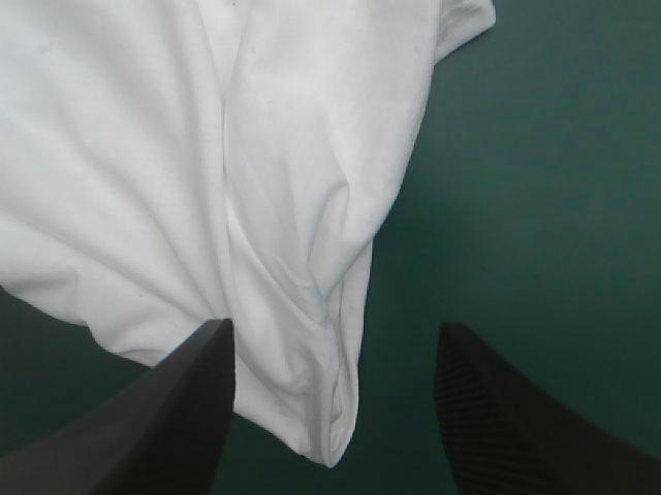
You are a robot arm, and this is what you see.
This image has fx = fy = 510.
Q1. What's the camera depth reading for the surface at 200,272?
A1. About 23.1 centimetres.

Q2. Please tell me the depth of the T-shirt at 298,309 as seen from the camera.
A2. About 21.3 centimetres.

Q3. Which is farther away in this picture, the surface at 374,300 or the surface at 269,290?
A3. The surface at 374,300.

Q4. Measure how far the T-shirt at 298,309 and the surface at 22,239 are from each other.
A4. About 13.9 centimetres.

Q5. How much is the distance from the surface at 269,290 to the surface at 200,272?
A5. About 3.6 centimetres.

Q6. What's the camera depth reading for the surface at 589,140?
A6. About 23.2 centimetres.

